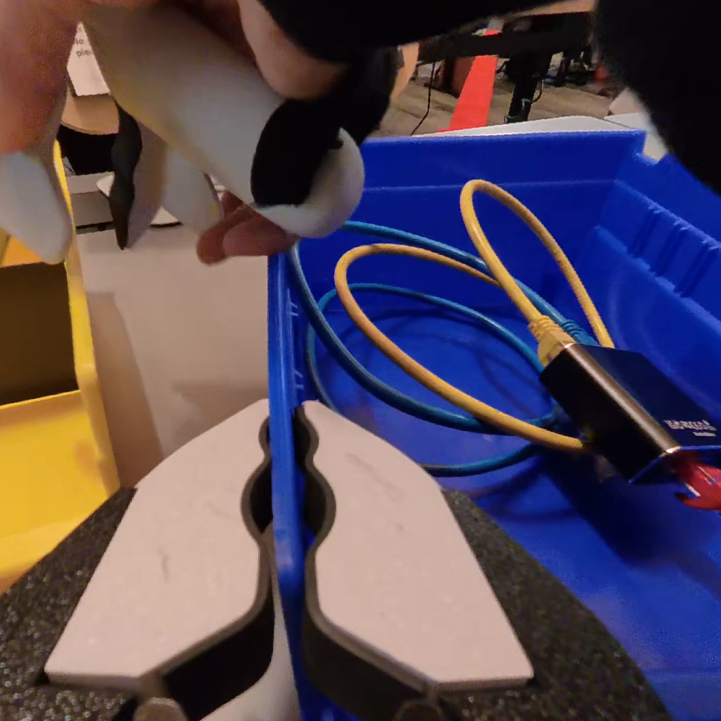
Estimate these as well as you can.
Nearer to camera: the point at (x=151, y=527), or the point at (x=302, y=414)?
Options: the point at (x=302, y=414) | the point at (x=151, y=527)
the point at (x=151, y=527)
Identify whichever of the point at (x=638, y=536) and the point at (x=109, y=82) lies farther from the camera.
Options: the point at (x=638, y=536) | the point at (x=109, y=82)
the point at (x=638, y=536)
Work out how far the point at (x=259, y=701) is from the camera's viewpoint.
Options: 3.2 cm | 30.8 cm | 14.5 cm | 6.8 cm
14.5 cm
For the point at (x=533, y=612) and the point at (x=506, y=379), which is farther from the camera?
Options: the point at (x=506, y=379) | the point at (x=533, y=612)
the point at (x=506, y=379)
